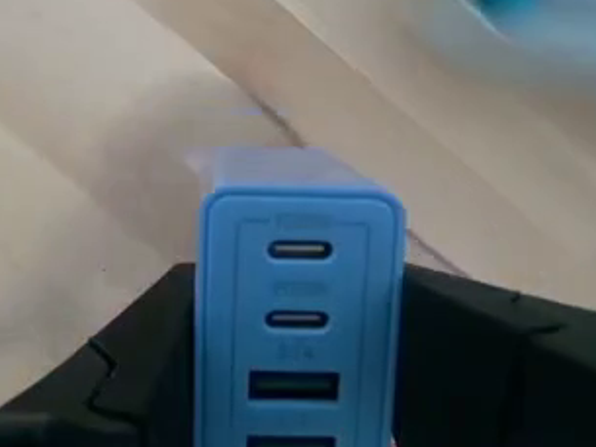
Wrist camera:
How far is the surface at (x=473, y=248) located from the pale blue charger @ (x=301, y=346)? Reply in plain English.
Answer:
About 27.7cm, straight-line.
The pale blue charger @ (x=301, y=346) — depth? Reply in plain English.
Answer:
9.0cm from the camera.
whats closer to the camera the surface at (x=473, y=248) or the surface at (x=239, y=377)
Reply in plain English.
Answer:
It looks like the surface at (x=239, y=377) is nearer.
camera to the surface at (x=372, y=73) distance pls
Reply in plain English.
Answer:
I'd estimate 33.9cm.
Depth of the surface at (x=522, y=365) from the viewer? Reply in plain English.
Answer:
6.6cm.
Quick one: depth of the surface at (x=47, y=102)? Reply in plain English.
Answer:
31.1cm or so.
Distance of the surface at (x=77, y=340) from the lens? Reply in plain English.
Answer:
Its depth is about 31.7cm.
